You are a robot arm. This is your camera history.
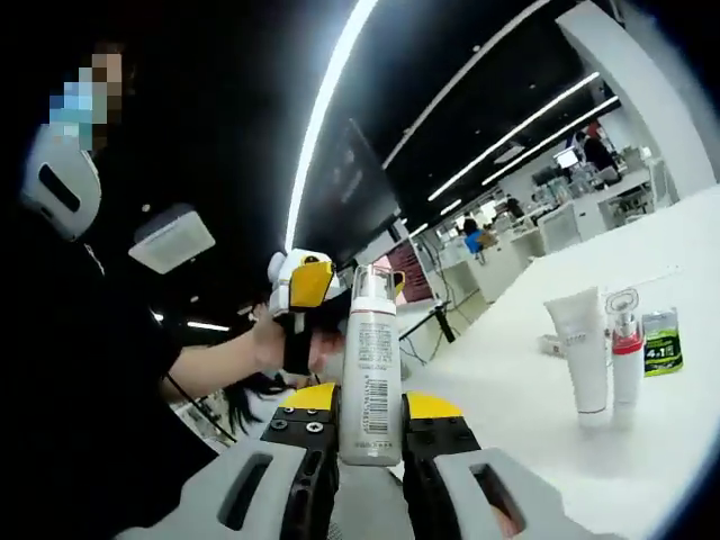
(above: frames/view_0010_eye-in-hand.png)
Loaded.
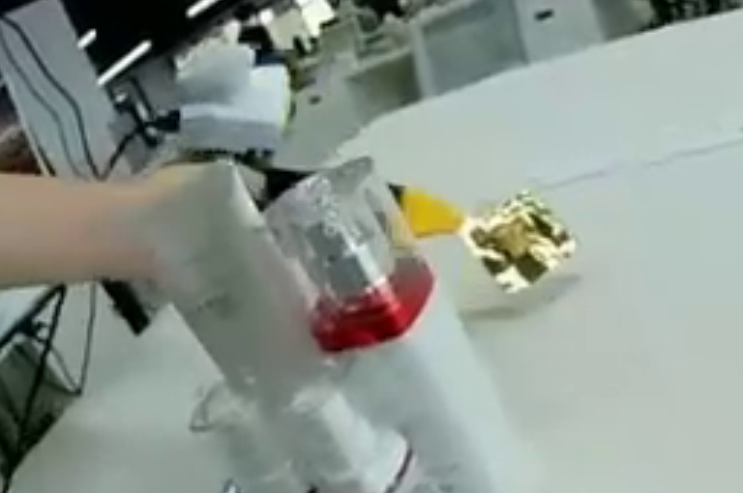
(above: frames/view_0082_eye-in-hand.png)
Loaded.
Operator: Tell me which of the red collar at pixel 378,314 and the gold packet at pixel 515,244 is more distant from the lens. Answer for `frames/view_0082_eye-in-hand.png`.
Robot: The gold packet.
